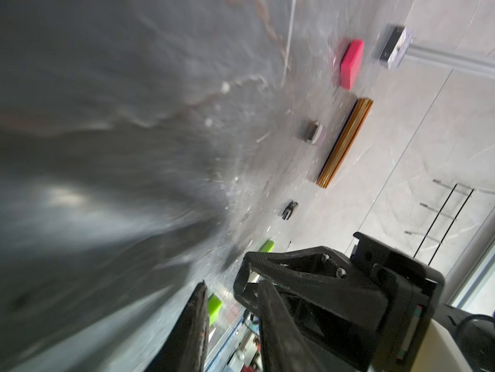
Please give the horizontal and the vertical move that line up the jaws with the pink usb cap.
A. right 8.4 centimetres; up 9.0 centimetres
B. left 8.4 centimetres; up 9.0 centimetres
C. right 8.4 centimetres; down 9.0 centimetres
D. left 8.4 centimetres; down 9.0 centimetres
A
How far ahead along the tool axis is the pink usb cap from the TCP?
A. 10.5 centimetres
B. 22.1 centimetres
A
